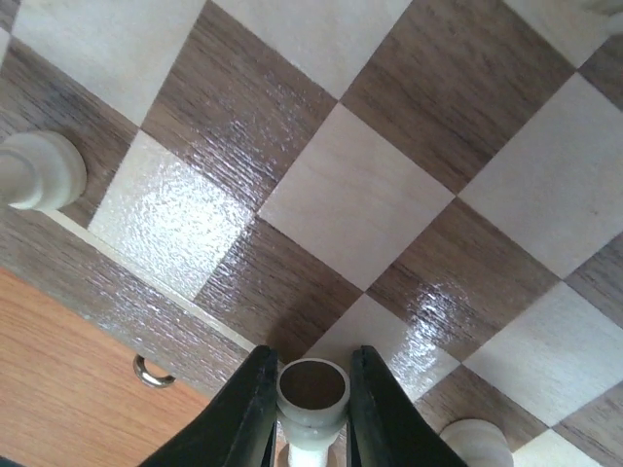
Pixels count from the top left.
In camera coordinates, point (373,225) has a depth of 8 cm.
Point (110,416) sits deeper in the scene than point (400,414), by 9 cm.
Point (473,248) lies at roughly 8 cm from the camera.
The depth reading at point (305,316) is 9 cm.
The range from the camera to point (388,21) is 7 cm.
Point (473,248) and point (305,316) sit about 4 cm from each other.
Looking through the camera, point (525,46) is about 7 cm away.
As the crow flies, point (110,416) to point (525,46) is 18 cm.
